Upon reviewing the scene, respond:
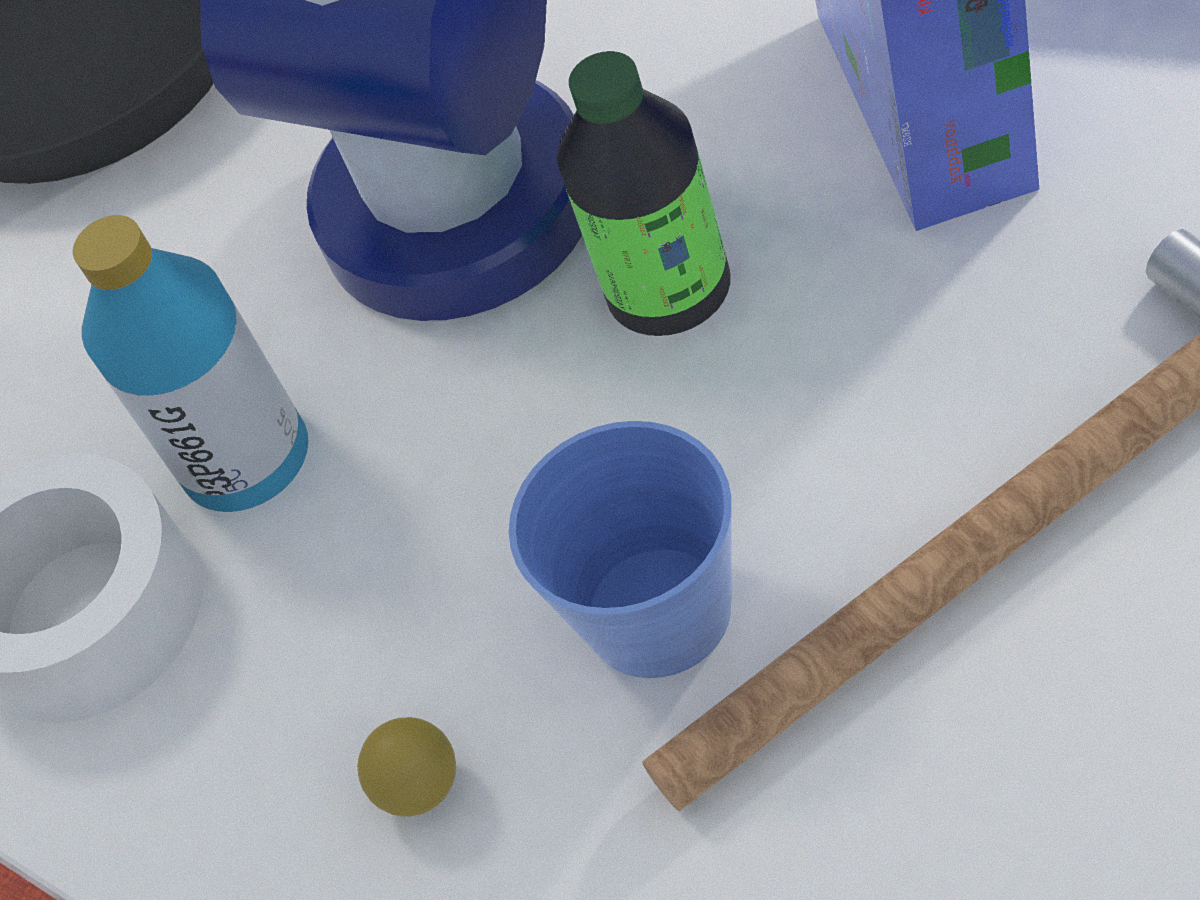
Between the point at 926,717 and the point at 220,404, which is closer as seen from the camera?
the point at 926,717

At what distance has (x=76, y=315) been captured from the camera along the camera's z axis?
107.0 cm

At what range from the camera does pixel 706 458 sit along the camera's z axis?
2.744 feet

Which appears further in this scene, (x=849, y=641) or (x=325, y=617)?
(x=325, y=617)

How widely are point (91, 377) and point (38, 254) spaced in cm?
9.9

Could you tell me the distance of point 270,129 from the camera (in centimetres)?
111.6

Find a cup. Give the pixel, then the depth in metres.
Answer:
[630,544], 0.902 metres

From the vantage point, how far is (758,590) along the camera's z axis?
0.887 m

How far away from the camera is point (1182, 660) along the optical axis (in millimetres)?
826

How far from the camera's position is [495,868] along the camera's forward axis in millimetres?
842

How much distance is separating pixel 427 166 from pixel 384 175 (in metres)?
0.022

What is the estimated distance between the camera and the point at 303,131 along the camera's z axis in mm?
1110

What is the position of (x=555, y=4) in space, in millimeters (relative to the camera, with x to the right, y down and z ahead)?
(-24, -242, 1122)

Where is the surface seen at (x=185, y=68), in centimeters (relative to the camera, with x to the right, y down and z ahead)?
(-21.9, -20.1, 109.1)

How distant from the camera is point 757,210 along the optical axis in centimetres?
100.8

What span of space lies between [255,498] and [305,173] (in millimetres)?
208

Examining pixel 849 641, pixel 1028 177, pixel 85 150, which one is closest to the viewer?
pixel 849 641

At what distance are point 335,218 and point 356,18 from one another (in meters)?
0.155
